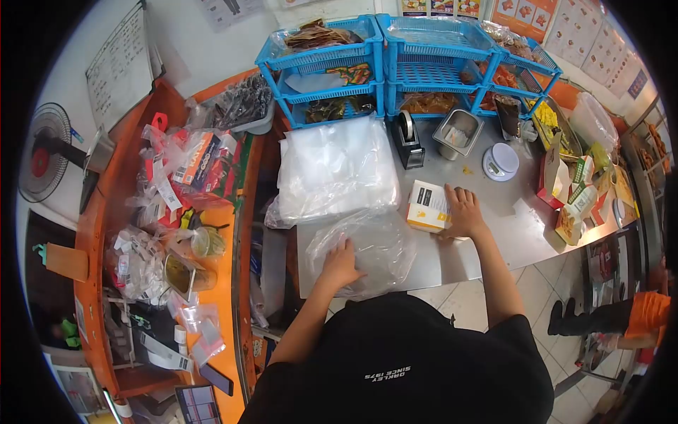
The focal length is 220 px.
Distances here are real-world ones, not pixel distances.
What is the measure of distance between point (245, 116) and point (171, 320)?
85.4cm

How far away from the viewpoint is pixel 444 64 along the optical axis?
0.546 meters

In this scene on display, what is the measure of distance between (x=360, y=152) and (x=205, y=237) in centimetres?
50.5

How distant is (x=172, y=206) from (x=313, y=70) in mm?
670

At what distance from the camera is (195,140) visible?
52.1 centimetres

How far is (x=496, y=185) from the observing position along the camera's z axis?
0.568 m

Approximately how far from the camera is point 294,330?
36.8 cm

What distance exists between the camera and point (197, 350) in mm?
545

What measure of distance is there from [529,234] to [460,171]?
0.997ft

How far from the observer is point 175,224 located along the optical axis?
2.106 ft

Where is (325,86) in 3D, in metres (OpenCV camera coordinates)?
(-0.071, -0.391, 0.546)

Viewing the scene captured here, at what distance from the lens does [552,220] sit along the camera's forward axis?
50.5 cm

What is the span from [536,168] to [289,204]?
858 millimetres

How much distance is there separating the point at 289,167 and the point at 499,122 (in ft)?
2.436

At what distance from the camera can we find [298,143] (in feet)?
1.989

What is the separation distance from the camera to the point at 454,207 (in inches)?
18.63

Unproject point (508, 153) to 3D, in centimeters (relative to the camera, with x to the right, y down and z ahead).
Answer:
(51.9, -22.0, 54.5)

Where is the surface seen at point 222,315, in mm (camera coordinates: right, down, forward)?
(-415, 308, 571)
